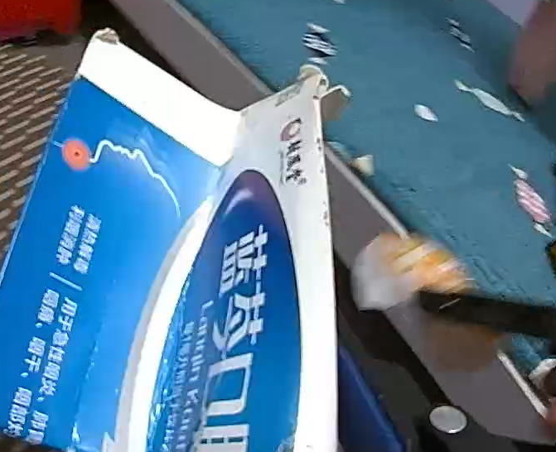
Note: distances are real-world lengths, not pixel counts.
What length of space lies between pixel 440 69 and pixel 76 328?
1070mm

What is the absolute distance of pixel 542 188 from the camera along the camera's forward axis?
2.811 feet

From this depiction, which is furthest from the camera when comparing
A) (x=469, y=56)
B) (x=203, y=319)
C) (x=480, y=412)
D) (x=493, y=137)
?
(x=469, y=56)

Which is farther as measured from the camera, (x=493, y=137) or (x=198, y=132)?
(x=493, y=137)

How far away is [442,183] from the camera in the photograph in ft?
2.501

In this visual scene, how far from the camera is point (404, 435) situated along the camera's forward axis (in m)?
0.084

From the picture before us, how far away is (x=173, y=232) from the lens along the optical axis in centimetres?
13.5

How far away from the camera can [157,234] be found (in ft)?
0.434

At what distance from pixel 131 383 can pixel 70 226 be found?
4.2cm

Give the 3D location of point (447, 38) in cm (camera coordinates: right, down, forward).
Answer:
(45.0, -45.1, 118.1)

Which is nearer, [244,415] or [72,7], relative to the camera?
[244,415]

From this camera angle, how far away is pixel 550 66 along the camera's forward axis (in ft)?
3.063

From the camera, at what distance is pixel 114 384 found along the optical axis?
0.111 metres

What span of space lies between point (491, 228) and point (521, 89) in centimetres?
50.7

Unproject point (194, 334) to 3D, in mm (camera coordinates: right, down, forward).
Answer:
(-19, 26, 120)

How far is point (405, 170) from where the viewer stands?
29.74 inches

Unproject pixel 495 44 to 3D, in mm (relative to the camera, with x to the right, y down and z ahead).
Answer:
(638, -478, 1278)

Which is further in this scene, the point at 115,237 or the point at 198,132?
the point at 198,132

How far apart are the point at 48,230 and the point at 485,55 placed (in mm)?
1311

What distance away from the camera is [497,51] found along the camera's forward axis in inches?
48.76

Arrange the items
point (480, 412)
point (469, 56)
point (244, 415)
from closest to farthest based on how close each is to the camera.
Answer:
point (244, 415) < point (480, 412) < point (469, 56)

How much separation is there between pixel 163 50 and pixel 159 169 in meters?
0.991

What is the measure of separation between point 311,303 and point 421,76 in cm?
97.3
